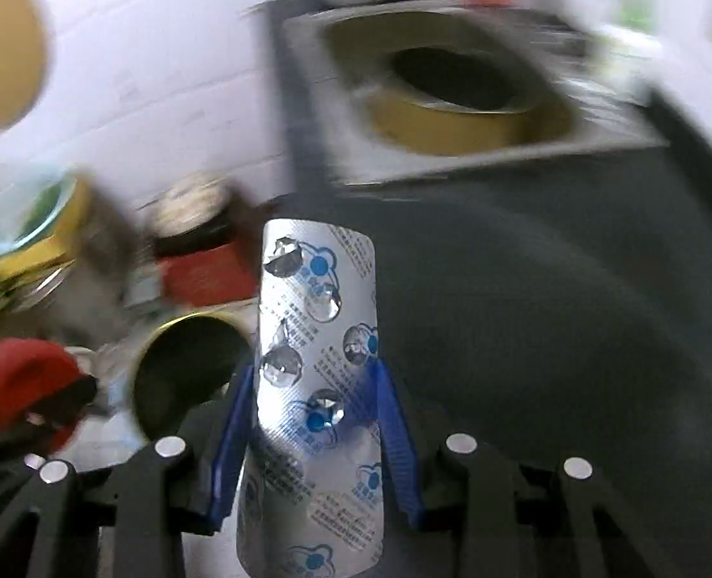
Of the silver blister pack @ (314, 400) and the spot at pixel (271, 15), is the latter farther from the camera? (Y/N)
Y
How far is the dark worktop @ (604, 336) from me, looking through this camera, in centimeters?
Approximately 26.0cm
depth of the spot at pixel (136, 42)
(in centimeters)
Approximately 69.8cm
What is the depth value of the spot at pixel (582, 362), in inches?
Approximately 9.9in
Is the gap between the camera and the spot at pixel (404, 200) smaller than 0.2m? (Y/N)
N
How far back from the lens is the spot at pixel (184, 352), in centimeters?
Approximately 66.8cm
